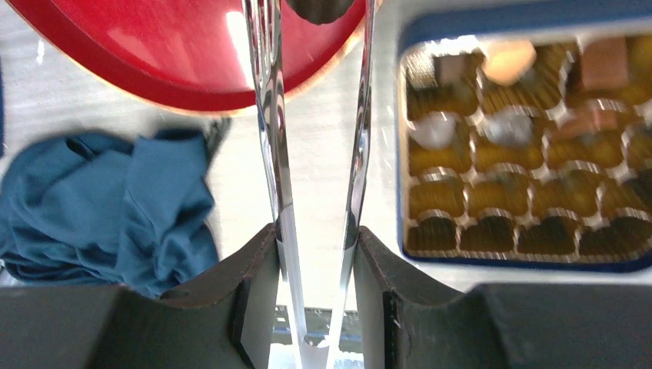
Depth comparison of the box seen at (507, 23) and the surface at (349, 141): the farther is the surface at (349, 141).
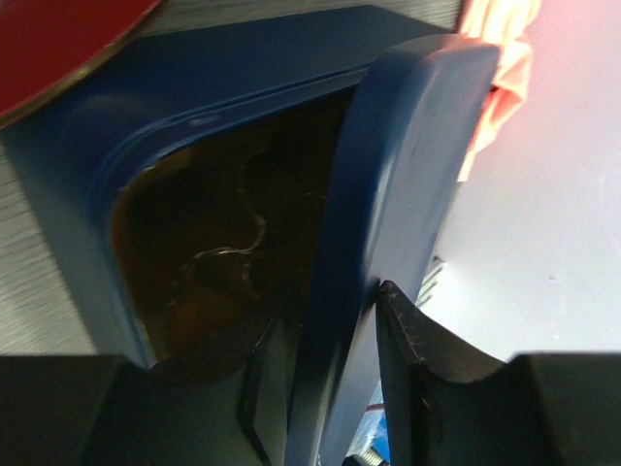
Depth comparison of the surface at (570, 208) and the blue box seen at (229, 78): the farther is the surface at (570, 208).
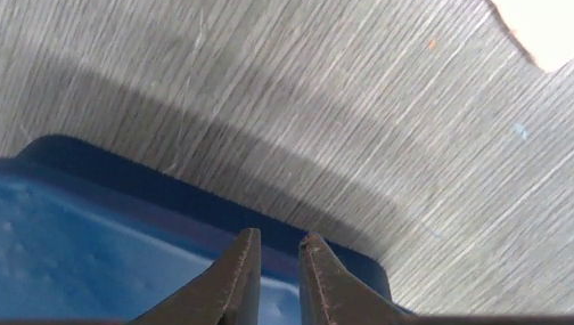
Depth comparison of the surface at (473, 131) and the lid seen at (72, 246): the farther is the surface at (473, 131).
